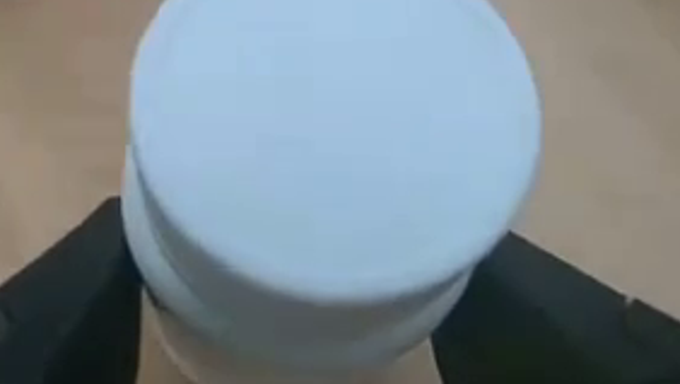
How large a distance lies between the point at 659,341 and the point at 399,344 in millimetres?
23

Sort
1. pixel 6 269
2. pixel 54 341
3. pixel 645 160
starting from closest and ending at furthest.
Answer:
1. pixel 54 341
2. pixel 6 269
3. pixel 645 160

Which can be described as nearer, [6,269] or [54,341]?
[54,341]

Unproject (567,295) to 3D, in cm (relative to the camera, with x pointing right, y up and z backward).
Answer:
(2.2, -1.0, -8.4)

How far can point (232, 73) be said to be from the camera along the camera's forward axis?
0.237ft

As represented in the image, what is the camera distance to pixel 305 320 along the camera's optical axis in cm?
7.3

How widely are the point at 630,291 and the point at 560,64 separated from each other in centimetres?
4.1

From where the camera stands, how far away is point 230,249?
0.222ft

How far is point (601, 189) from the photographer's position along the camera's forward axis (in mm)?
146

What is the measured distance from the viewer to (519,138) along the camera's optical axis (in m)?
0.075

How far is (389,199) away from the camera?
0.071m

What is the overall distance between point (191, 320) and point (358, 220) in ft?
0.079

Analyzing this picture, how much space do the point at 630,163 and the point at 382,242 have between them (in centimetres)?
9.2

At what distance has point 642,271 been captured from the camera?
0.142 m

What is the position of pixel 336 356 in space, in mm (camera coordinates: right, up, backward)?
(-1, -17, -83)

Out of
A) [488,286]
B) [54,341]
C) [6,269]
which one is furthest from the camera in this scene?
[6,269]

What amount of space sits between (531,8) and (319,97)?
0.094m

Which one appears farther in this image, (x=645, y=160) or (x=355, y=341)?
(x=645, y=160)

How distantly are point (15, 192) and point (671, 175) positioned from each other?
0.112m

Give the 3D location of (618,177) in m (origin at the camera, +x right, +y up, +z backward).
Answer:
(0.047, 0.003, -0.147)

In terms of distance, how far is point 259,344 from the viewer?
0.081 meters

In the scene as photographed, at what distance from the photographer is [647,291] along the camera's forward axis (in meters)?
0.141

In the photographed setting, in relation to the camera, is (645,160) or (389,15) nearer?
(389,15)
